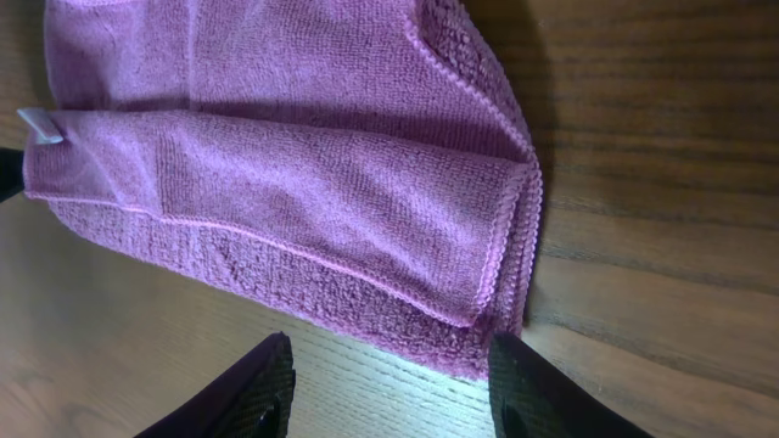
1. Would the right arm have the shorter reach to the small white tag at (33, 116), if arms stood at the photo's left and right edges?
No
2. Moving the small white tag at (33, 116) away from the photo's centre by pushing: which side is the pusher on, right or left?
Right
